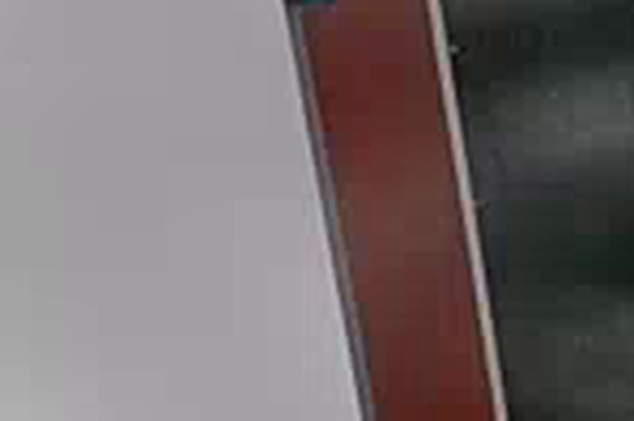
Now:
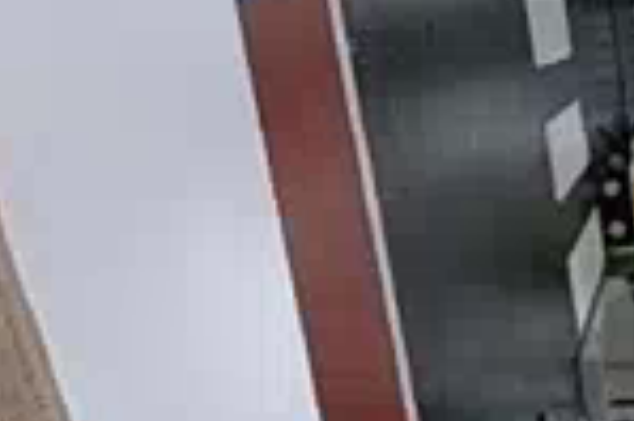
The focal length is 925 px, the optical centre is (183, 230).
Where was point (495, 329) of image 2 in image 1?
[595, 334]
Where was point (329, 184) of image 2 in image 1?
[423, 187]
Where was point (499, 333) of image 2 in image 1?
[600, 338]
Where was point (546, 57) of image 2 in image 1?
out of view
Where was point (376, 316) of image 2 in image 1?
[467, 320]
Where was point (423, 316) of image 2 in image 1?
[517, 320]
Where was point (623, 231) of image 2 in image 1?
out of view
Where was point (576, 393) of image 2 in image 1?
out of view
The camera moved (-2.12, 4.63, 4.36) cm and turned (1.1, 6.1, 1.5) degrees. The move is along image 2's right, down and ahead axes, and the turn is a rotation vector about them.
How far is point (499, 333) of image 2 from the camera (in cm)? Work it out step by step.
Same point in image 1: (600, 338)
Lens distortion: small
Corrected for the turn = (600, 338) rotated by (-1.1, -6.1, -1.5) degrees = (490, 342)
Shift in x = 490 − 499 = -9 px, too small to triangulate
Estimated depth ≈ 443.9 cm
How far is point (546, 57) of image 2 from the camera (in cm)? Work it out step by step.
Same point in image 1: out of view, so can't triangulate
Estimated depth ≈ 669.8 cm
